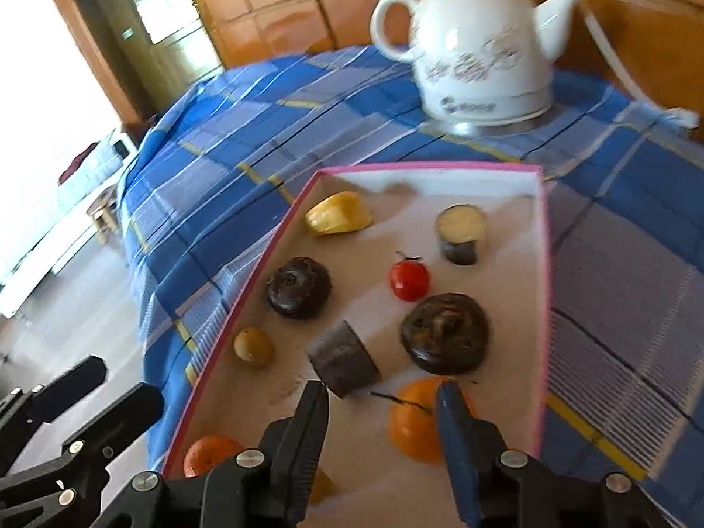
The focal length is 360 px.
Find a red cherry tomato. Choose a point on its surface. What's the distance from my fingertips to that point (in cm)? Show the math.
Where the fingertips would meet: pixel (384, 393), depth ≈ 12.9 cm
Red cherry tomato: pixel (410, 280), depth ≈ 21.4 cm
Ahead = object depth - fingertip depth = 21.4 - 12.9 = 8.5 cm
Right of the fingertips ≈ 1.6 cm
Down from the fingertips ≈ -4.5 cm
Total distance = √(ahead² + right² + down²) = √(8.5² + 1.6² + (-4.5)²) = 9.7 cm
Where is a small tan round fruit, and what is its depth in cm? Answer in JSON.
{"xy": [254, 346], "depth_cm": 21.3}
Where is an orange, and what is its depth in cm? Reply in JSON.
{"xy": [413, 431], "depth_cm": 15.0}
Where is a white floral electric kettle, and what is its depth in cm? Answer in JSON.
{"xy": [481, 53], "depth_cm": 25.9}
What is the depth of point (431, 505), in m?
0.15
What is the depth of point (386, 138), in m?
0.36
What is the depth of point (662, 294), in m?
0.19
